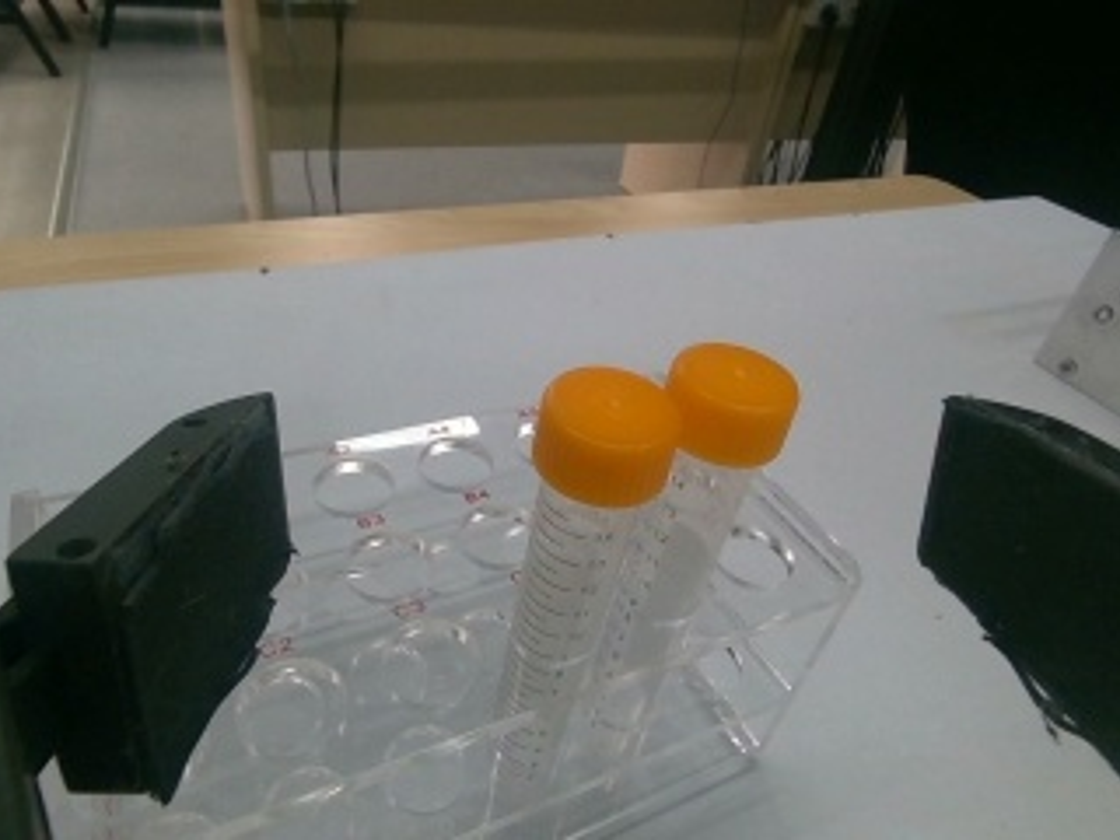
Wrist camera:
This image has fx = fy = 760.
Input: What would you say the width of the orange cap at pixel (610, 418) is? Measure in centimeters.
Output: 2.0
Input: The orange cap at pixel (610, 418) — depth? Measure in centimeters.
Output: 10.9
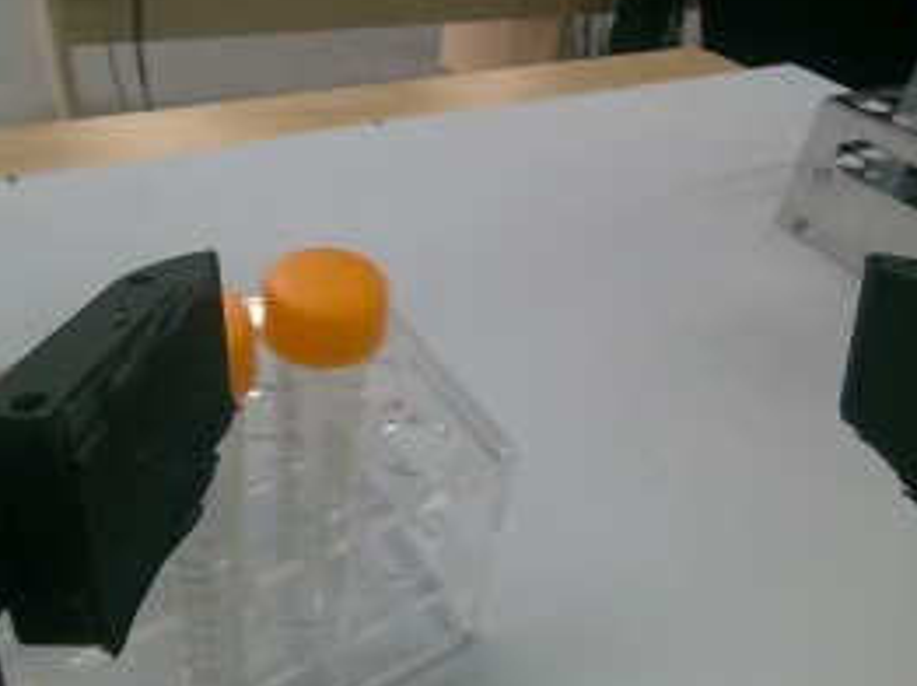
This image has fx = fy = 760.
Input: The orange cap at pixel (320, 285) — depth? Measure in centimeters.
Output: 12.6
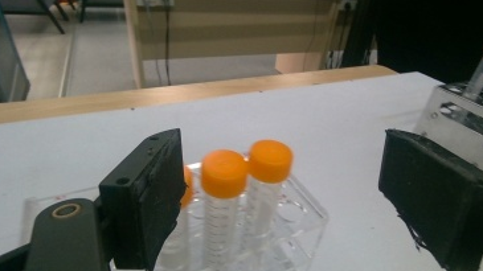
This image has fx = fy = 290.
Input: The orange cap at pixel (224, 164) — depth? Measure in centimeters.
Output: 12.3
